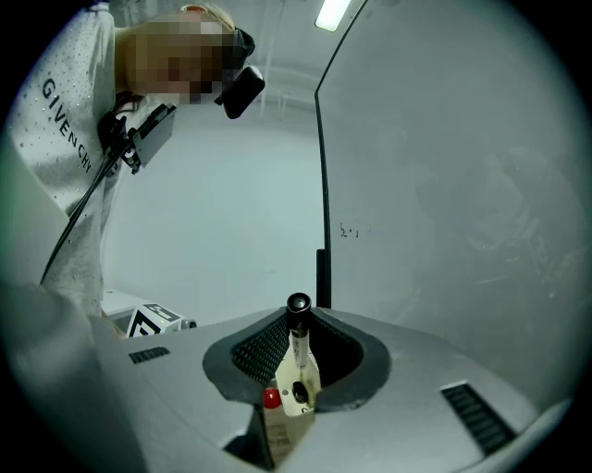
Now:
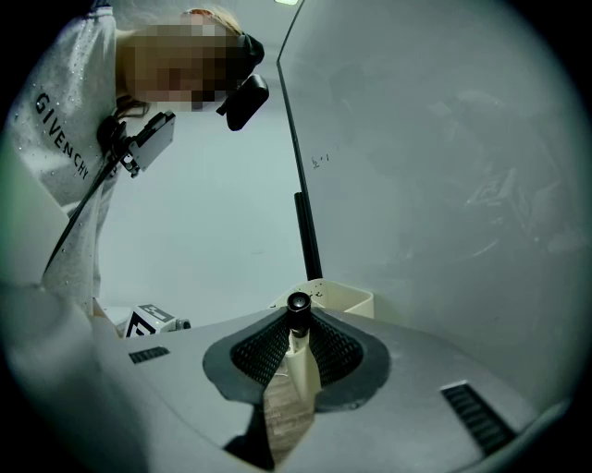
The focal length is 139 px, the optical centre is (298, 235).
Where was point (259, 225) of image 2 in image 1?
[277, 251]
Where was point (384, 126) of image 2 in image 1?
[425, 239]
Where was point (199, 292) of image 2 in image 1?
[207, 302]
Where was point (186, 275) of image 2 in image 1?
[198, 284]
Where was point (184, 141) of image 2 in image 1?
[218, 155]
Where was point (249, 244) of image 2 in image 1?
[264, 267]
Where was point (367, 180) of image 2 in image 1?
[393, 281]
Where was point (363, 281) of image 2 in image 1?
hidden
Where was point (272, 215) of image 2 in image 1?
[291, 243]
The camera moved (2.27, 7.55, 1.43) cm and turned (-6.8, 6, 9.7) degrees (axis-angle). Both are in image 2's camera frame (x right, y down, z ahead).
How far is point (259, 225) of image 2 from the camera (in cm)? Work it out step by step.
In image 1: (277, 251)
Lens distortion: small
Corrected for the turn = (277, 251) rotated by (6.8, -6, -9.7) degrees = (264, 239)
Disparity in y = 239 - 225 = 14 px
Pixels from centre = 239 - 235 = 4 px
Depth = (focal length * move down - pixels from centre * move ahead) / disparity = (139 * 7.55 - 4 * 1.43) / 14 = (1049.45 - 5.72) / 14 = 1043.73 / 14 = 74.6 cm
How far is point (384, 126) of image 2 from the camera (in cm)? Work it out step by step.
In image 1: (425, 239)
Lens distortion: too large to triangulate
Depth by eye: about 9.8 cm
